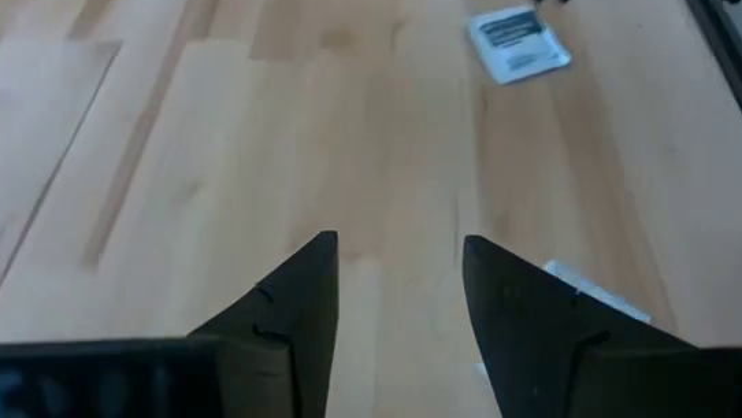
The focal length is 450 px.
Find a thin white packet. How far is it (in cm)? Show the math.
Location: (520, 50)
Opposite edges: (479, 53), (550, 31)
Size in pixels = √((550 - 479)² + (53 - 31)²) = 74 px
Real size ≈ 4.6 cm
Distance = focal length · real size / size in pixels = 450 · 4.6 / 74 = 28.0 cm
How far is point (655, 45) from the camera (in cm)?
25.9
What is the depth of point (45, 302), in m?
0.20
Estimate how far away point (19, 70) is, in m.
0.28
